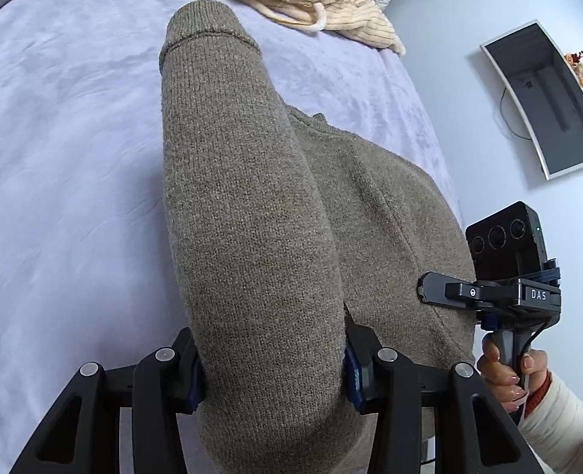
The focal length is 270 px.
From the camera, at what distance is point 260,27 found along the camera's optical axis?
303 mm

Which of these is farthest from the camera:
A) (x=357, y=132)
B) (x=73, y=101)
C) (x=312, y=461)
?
(x=357, y=132)

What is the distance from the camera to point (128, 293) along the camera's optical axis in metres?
0.162

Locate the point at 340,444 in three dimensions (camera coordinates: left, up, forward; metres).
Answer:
(-0.020, -0.078, 0.077)

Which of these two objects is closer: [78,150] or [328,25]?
[78,150]

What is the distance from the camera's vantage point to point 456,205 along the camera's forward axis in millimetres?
553

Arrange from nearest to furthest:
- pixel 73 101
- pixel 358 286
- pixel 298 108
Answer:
pixel 358 286 < pixel 73 101 < pixel 298 108

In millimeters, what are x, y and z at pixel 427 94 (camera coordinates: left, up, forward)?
(-750, 768, 1159)

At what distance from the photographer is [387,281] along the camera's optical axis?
0.466ft

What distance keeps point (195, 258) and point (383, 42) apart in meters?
0.744

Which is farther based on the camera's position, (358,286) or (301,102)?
(301,102)

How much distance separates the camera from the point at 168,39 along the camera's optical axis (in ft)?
0.273

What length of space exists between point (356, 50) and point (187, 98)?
58.4cm

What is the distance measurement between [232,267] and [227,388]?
0.126 ft

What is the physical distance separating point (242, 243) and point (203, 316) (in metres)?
0.025

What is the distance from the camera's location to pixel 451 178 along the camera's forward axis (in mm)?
574

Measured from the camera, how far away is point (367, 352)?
81 mm

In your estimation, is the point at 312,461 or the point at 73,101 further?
the point at 73,101

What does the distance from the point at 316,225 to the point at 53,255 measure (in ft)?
0.611

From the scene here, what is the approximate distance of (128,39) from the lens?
0.191 metres

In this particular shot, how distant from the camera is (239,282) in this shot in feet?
0.239

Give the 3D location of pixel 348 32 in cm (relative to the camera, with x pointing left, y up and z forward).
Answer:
(-13.8, 46.7, 46.7)

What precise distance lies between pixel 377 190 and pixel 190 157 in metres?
0.112
